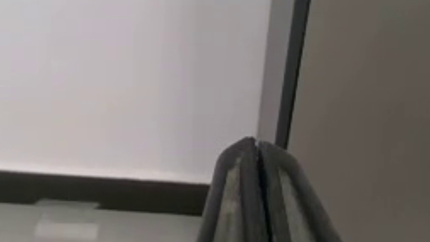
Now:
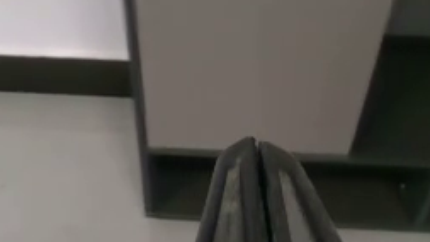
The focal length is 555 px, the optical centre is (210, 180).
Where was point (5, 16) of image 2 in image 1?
[101, 142]
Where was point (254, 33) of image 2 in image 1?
[398, 209]
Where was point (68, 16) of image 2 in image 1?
[164, 143]
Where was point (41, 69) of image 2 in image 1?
[129, 189]
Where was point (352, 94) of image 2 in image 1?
out of view
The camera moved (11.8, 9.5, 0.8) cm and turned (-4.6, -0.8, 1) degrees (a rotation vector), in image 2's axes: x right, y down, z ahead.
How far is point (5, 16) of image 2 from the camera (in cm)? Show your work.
Match in image 1: (101, 142)
Lens distortion: small
With the camera's turn undone = (101, 142) rotated by (4.6, 0.8, -1) degrees = (107, 99)
Disparity in x = 107 - 5 = 102 px
Pixels from centre = 107 - 210 = -103 px
Depth = (focal length × move right - pixels from centre × move ahead) / disparity = (555 × 11.8 - (-103) × 0.8) / 102 = (6549 - (-82.4)) / 102 = 6631.4 / 102 = 65.0 cm
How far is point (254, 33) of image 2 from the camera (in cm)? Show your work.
Match in image 1: (398, 209)
Lens distortion: small
With the camera's turn undone = (398, 209) rotated by (4.6, 0.8, -1) degrees = (407, 161)
Disparity in x = 407 - 254 = 153 px
Pixels from centre = 407 - 210 = 197 px
Depth = (focal length × move right - pixels from centre × move ahead) / disparity = (555 × 11.8 - 197 × 0.8) / 153 = (6549 - 157.6) / 153 = 6391.4 / 153 = 41.8 cm
